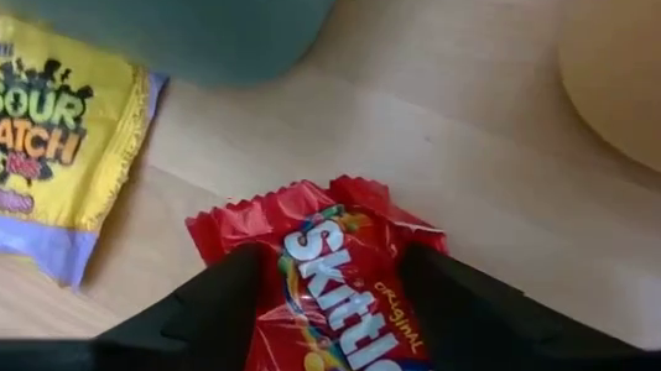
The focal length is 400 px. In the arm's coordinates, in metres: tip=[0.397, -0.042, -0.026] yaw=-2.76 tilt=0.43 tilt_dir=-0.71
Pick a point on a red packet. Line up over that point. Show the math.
Red packet: at (339, 296)
Where the gripper would land: (335, 254)
Offset right in the image ≈ 0.004 m
Offset up in the image ≈ -0.006 m
Image right, in the arm's axes = (cos(yaw), sin(yaw)) = (cos(-2.76), sin(-2.76)) = (-0.928, -0.372)
Image up, in the arm's axes = (-sin(yaw), cos(yaw)) = (0.372, -0.928)
Move = offset right * image right + offset up * image up = 0.004 * (-0.928, -0.372) + (-0.006) * (0.372, -0.928) = (-0.006, 0.004) m
New position = tip + move = (0.397, -0.042) + (-0.006, 0.004) = (0.391, -0.038) m
Distance to move = sqrt((-0.006)^2 + 0.004^2) = 0.007 m
Lined up before the move (within 0.02 m)? 0.007 < 0.02, so yes
